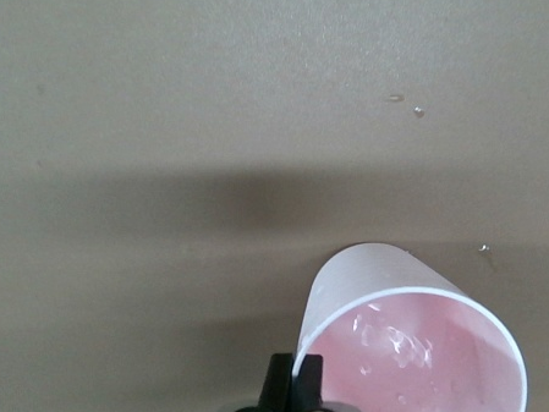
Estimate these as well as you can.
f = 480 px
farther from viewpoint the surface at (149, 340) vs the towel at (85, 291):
towel not found
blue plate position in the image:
no blue plate in this image
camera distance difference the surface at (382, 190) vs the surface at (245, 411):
0.093 m
